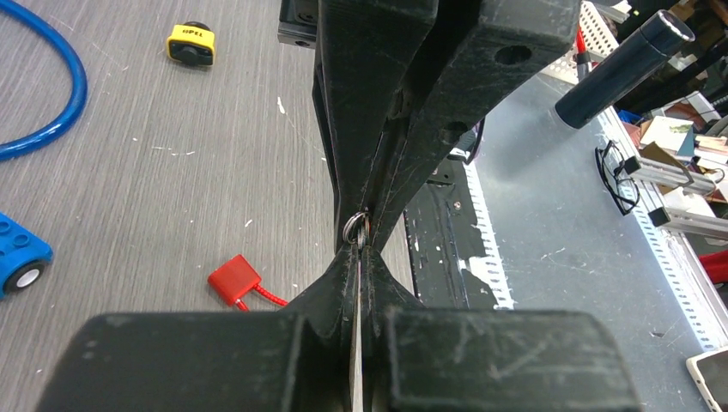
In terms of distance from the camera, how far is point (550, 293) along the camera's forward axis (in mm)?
469

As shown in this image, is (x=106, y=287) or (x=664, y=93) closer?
(x=106, y=287)

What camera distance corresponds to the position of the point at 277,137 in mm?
429

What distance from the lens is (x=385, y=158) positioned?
125mm

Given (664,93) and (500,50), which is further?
(664,93)

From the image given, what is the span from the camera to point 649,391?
45.0 cm

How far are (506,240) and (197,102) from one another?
1.353ft

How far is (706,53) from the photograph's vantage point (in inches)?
98.50

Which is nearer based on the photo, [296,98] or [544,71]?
[296,98]

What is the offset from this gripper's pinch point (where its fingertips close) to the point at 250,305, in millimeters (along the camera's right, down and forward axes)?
(-97, 68, 176)

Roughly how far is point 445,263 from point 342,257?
32.3 centimetres

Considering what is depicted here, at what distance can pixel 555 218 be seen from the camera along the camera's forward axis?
55.0cm

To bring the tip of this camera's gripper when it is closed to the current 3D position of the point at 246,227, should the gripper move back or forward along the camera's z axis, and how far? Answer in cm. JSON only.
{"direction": "forward", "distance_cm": 21.1}

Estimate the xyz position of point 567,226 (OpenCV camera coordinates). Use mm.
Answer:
(304, 28, 552)

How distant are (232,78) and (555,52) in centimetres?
43.7

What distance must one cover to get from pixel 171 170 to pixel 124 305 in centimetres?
13.4

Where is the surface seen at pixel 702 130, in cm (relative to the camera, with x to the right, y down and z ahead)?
(229.4, -51.7, 248.8)

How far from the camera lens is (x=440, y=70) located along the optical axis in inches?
3.53

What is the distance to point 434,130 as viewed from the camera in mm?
110

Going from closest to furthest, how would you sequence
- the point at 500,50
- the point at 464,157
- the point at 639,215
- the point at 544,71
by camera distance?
the point at 500,50
the point at 464,157
the point at 639,215
the point at 544,71

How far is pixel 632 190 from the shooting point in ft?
2.184

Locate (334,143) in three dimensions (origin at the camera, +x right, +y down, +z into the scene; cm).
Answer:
(-0.9, -1.9, 11.3)

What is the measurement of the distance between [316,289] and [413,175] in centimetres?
5.2

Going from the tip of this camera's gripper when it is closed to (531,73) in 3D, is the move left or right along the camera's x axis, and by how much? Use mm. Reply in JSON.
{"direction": "right", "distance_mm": 43}

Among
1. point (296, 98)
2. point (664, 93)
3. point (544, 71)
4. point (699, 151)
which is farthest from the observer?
point (664, 93)

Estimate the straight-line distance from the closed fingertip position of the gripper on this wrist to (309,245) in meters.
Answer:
0.234

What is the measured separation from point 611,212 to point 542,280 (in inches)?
9.76
